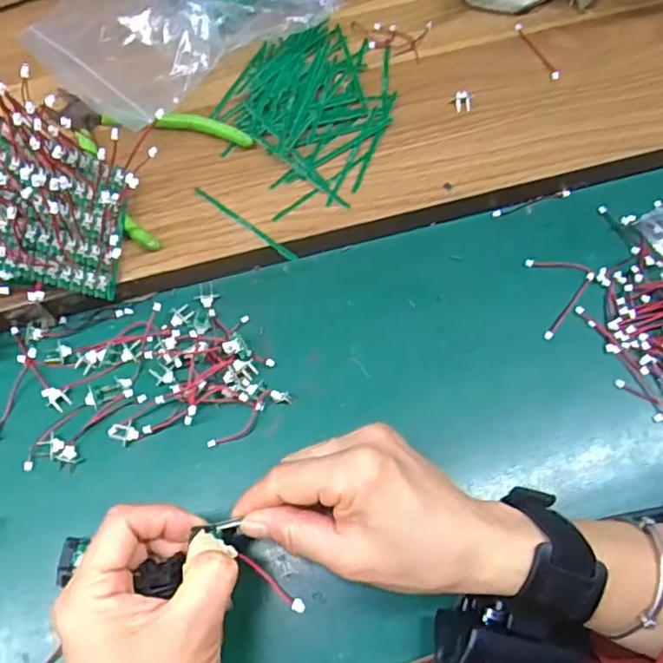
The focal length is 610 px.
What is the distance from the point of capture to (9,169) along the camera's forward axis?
0.336 m

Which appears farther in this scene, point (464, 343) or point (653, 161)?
point (653, 161)

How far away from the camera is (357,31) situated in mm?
457

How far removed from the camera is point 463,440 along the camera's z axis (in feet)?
1.221

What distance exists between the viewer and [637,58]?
0.446 metres

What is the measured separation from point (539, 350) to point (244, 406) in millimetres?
191

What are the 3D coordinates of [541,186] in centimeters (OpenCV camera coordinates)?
(14.9, -10.3, 43.0)

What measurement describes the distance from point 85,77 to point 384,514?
37.3cm

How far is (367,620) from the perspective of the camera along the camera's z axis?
33.0 centimetres

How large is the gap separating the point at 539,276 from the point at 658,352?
0.289 feet

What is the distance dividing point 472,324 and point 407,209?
0.087m

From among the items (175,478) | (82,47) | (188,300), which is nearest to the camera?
(175,478)

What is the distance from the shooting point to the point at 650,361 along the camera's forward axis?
0.385 meters

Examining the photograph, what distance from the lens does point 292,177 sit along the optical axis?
409 mm

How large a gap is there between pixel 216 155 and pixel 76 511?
245 millimetres

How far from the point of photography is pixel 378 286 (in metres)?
0.408

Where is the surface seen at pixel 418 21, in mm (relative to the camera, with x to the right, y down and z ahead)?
(66, -235, 460)

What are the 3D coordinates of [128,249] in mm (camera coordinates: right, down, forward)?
(-131, -53, 392)

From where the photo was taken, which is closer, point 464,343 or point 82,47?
point 464,343

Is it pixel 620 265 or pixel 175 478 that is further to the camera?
pixel 620 265

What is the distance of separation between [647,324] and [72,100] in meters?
0.416

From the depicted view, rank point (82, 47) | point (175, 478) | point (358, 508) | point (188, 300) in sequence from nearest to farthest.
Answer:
point (358, 508) < point (175, 478) < point (188, 300) < point (82, 47)

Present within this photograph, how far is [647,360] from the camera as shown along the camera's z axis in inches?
15.17
